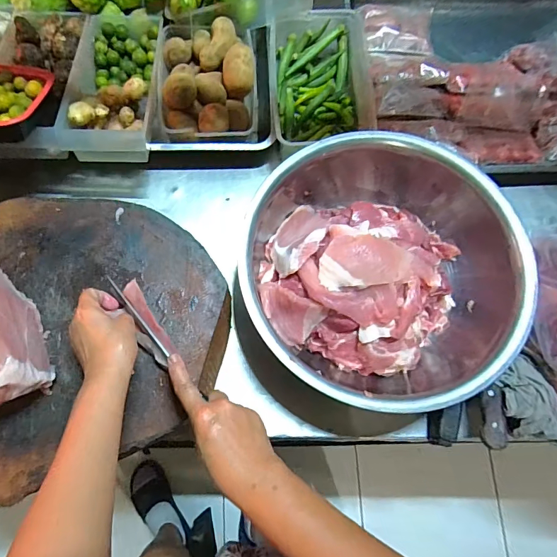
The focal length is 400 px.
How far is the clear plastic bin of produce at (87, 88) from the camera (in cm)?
65.4
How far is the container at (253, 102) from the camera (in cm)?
67.3
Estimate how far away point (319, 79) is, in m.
0.654
